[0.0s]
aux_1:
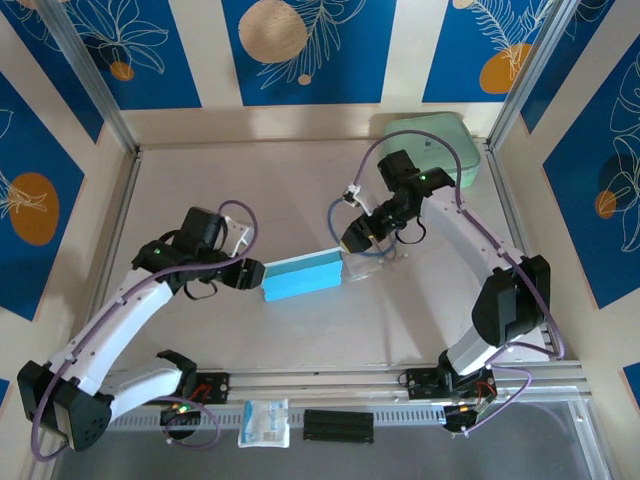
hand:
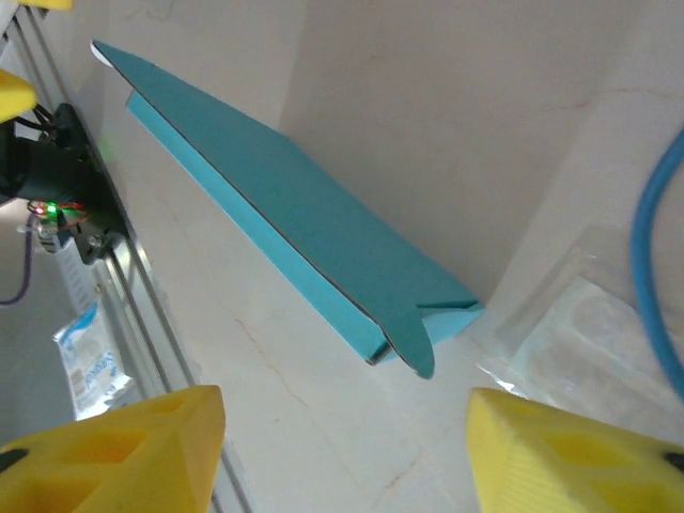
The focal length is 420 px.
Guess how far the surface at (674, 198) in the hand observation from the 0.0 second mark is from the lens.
approx. 213 millimeters
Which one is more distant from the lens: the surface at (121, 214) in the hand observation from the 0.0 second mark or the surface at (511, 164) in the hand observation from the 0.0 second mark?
the surface at (121, 214) in the hand observation from the 0.0 second mark
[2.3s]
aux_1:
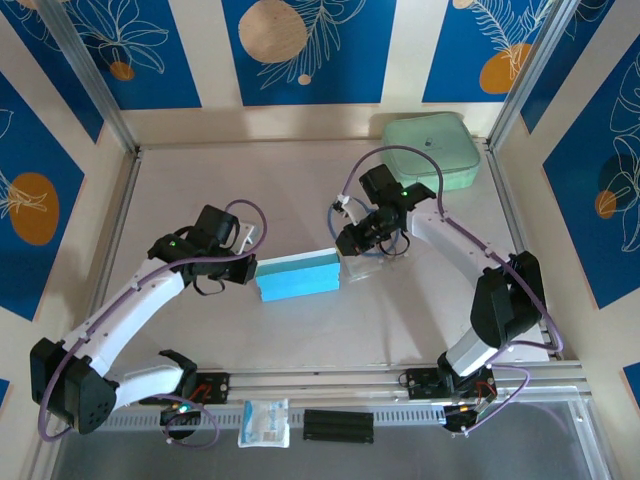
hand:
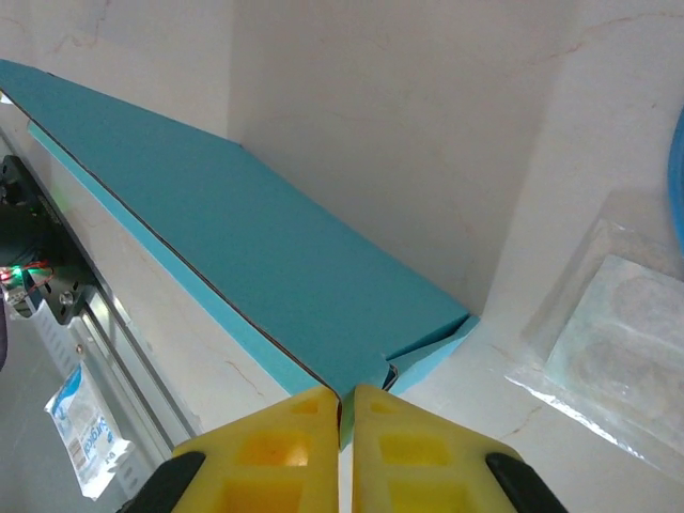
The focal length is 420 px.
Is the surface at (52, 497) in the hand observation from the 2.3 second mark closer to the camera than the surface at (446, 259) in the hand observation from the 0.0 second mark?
nope
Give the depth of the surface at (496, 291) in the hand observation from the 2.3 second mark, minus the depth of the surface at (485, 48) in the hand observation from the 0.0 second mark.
-49 millimeters
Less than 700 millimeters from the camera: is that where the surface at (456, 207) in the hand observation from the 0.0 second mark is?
yep
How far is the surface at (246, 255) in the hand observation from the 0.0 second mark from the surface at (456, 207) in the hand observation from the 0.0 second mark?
approx. 176 millimeters
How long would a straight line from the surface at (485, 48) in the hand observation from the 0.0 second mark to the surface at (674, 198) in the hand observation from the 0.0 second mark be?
approx. 139 millimeters
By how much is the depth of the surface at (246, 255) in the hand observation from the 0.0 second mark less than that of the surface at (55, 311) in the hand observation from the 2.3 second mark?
68 millimeters
